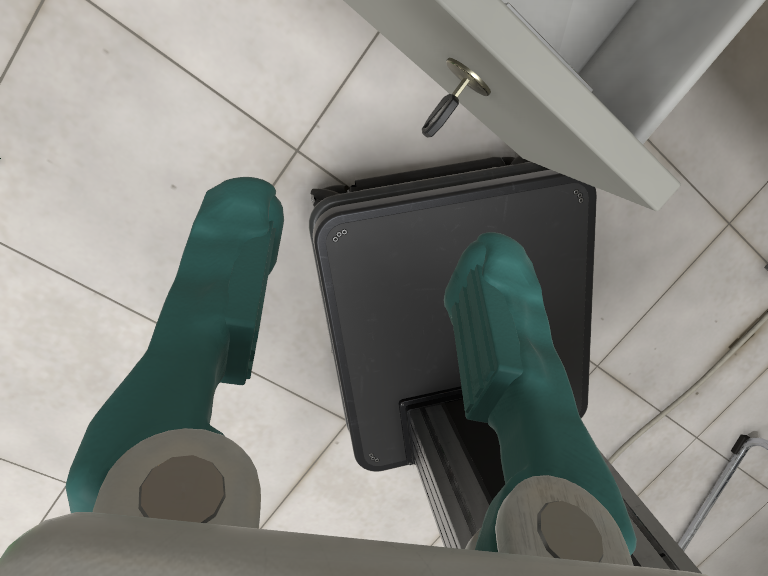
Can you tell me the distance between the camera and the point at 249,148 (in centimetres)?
87.1

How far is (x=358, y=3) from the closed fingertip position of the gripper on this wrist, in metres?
0.202

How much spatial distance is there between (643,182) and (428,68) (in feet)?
0.452

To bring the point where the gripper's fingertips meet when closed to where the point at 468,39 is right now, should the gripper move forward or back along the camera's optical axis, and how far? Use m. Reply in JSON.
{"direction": "forward", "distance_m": 0.069}

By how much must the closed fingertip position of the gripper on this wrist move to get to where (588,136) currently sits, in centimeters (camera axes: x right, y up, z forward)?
(8.3, 5.0, 8.4)

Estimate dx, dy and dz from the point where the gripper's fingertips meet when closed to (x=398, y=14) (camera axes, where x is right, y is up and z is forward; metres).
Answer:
(0.010, 0.111, 0.110)

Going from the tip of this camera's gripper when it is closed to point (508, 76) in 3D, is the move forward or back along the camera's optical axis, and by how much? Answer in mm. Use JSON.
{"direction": "forward", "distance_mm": 76}

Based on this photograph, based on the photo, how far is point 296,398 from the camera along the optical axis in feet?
3.523

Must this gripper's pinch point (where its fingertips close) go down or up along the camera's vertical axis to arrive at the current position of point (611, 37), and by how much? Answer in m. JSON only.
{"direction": "up", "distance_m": 0.138}

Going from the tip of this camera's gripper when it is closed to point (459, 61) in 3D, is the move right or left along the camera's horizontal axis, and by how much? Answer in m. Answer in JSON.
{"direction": "right", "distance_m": 0.036}

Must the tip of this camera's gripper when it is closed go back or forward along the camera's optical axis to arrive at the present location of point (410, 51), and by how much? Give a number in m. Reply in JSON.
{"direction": "forward", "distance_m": 0.166}

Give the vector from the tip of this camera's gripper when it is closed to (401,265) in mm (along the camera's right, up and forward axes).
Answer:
(27, 22, 611)

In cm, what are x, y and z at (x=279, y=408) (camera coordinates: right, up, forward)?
(-21.1, -24.4, 107.5)

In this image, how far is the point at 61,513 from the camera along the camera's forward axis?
1.077 meters

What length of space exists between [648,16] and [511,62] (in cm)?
15.5

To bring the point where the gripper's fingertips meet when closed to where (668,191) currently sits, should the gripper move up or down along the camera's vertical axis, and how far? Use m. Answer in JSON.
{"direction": "up", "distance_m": 0.032}

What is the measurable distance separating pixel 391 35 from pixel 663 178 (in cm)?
15.8

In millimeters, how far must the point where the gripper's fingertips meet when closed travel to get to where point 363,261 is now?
600

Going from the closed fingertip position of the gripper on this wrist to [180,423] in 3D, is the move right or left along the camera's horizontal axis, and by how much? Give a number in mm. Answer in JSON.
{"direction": "left", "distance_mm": 23}

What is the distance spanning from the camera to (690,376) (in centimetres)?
125.1
